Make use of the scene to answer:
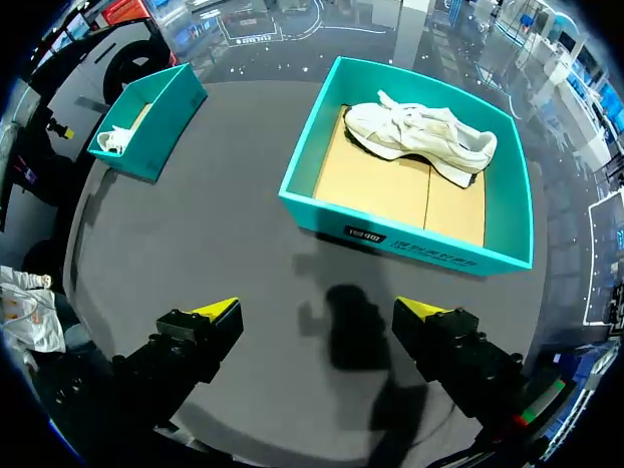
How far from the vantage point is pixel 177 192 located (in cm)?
41.8

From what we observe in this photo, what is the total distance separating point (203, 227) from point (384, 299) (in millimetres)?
365

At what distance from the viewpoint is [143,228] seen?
0.41m

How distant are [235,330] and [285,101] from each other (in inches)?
19.69

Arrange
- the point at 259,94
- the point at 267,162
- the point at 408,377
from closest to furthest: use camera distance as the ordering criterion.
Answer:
the point at 408,377 → the point at 267,162 → the point at 259,94

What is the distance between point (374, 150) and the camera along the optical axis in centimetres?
35.4

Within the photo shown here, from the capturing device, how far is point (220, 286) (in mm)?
362

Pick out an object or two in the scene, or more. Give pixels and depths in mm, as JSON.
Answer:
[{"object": "table", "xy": [194, 216], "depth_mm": 398}, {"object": "shoe", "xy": [418, 130], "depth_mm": 278}]

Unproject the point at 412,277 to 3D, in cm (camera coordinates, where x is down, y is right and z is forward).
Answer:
(7.5, 17.1, 33.0)

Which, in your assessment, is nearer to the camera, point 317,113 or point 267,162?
point 317,113

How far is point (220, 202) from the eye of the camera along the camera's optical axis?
0.40 metres

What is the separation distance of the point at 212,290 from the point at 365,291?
27.8 cm

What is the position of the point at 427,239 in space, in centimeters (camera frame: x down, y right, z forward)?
(0.6, 12.7, 20.9)

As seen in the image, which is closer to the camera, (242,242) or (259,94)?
(242,242)

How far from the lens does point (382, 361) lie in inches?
11.97

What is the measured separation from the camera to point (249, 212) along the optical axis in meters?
0.39

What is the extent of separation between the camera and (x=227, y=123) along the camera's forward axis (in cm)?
44.5

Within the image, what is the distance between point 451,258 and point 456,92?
29.7 centimetres
